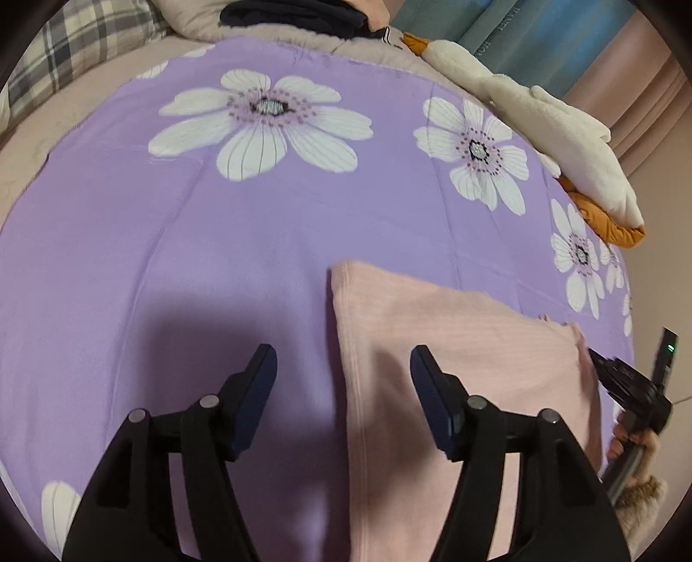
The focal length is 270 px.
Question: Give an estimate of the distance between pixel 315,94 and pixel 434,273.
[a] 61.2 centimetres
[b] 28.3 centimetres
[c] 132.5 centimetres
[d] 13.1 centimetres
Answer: b

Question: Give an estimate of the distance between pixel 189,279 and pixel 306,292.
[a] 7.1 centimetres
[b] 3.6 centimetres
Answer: a

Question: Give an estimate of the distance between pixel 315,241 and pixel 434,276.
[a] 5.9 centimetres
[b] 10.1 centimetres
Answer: b

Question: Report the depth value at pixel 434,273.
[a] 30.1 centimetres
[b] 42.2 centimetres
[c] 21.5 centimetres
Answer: c

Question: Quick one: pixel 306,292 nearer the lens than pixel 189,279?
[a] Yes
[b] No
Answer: b

